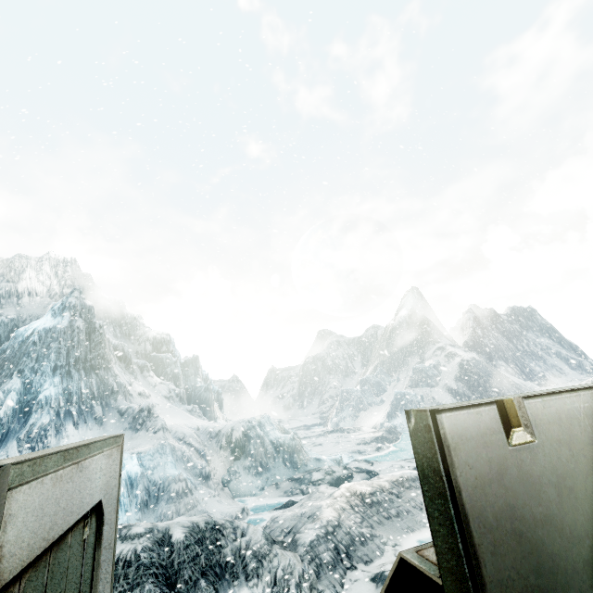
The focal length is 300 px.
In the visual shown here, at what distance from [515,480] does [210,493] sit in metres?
22.5

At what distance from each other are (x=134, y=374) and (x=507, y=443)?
40.1m

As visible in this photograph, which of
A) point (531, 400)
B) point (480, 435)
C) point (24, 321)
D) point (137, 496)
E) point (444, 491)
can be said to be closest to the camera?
point (444, 491)

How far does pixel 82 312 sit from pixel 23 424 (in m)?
11.0

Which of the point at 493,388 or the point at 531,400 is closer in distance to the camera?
the point at 531,400

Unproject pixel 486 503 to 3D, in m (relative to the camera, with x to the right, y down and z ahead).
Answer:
(0.63, 0.69, 0.99)

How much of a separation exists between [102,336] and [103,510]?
32.6 meters

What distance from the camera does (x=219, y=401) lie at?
45.9 metres

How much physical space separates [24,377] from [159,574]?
22.2 meters

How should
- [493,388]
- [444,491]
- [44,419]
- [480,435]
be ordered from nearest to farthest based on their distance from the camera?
[444,491] < [480,435] < [44,419] < [493,388]

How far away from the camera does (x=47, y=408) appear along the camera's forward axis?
72.6ft

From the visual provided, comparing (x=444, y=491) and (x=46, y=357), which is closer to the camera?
(x=444, y=491)

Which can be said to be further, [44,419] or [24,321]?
[24,321]

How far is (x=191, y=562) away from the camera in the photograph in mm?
9484

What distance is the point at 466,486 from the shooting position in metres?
0.99

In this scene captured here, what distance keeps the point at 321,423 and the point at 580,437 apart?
7875 centimetres

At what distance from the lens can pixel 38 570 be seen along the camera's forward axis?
1083 millimetres

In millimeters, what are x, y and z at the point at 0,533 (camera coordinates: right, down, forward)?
(-830, 664, 832)

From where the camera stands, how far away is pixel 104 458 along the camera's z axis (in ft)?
5.73

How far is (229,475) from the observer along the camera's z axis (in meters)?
23.5

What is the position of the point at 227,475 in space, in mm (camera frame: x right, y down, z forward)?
(-5446, 14144, 23391)

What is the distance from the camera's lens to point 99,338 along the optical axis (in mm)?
28641

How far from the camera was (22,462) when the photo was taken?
3.07ft
